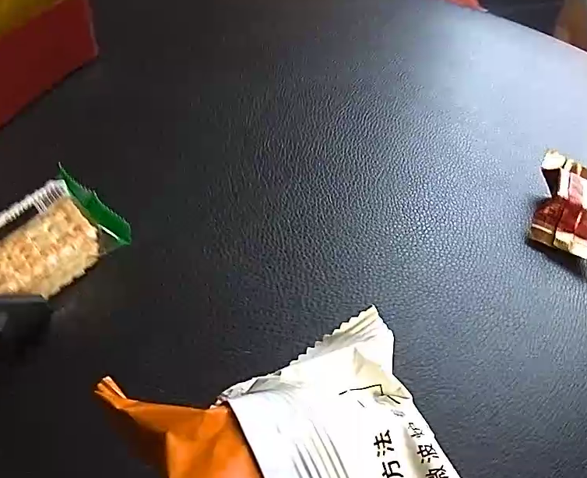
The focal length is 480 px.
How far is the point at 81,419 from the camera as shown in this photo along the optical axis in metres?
0.15

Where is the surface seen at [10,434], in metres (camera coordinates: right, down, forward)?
(-0.108, 0.065, 0.145)

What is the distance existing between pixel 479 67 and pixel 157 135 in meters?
0.23

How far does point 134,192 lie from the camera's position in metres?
0.22

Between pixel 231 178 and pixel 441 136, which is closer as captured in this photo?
pixel 231 178

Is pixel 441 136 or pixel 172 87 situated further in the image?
pixel 172 87

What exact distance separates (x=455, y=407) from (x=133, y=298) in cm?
13.0

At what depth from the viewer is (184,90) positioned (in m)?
0.28

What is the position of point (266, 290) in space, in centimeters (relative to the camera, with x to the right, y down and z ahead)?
(-1.0, 2.0, 18.6)

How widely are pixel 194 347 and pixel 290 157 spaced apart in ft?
0.36

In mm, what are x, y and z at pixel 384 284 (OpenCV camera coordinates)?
(36, 18, 189)

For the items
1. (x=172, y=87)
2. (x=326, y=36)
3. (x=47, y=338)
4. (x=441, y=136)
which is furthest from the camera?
(x=326, y=36)

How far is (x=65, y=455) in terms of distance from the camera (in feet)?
0.47

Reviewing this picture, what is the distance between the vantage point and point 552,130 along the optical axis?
0.900 feet

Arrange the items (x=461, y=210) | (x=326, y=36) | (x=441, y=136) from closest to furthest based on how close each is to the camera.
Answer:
(x=461, y=210), (x=441, y=136), (x=326, y=36)

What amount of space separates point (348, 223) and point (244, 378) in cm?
8.4

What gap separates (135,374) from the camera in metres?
0.16

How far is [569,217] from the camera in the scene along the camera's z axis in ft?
0.69

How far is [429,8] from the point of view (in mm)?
384

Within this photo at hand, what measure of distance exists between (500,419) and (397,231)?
9.2cm

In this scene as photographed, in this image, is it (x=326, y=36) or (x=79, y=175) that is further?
(x=326, y=36)

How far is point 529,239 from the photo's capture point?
0.21 m

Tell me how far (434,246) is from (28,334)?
0.18 metres
